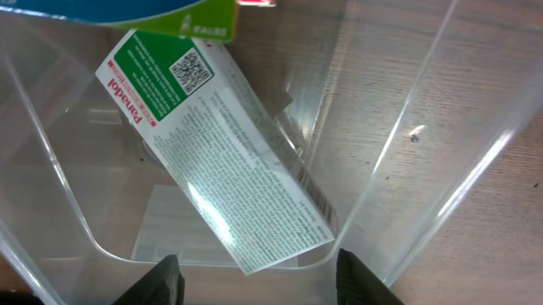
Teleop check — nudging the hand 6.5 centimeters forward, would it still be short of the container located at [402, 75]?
yep

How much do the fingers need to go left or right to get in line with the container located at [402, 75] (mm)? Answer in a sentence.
Laterally, the container located at [402, 75] lies away from the gripper tips by 83 millimeters right.

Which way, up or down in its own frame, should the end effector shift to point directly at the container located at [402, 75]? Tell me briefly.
Move the gripper up.

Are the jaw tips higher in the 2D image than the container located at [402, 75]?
Nope.

